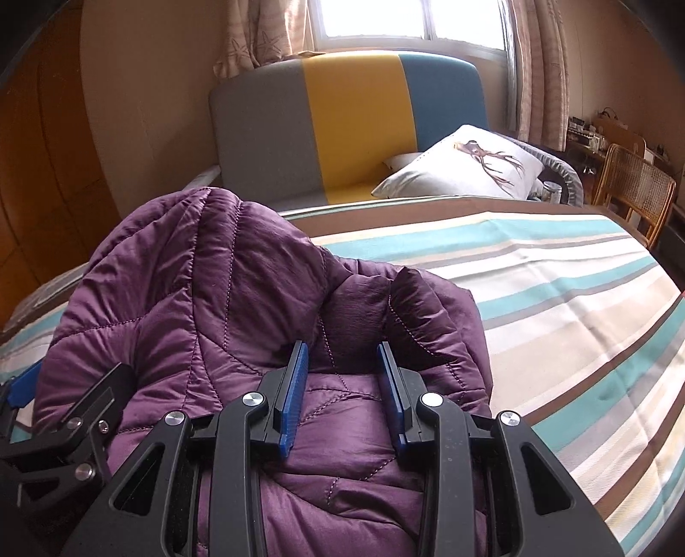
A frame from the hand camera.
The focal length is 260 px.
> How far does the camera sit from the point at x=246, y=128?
approximately 744 mm
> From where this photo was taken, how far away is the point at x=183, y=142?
approximately 967 mm
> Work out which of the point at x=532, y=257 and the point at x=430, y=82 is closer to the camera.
the point at x=532, y=257
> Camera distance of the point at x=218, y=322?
approximately 107 mm
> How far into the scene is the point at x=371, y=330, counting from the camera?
approximately 122 mm
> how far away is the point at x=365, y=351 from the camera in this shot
approximately 121 mm
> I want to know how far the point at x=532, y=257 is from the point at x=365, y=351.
approximately 202 mm
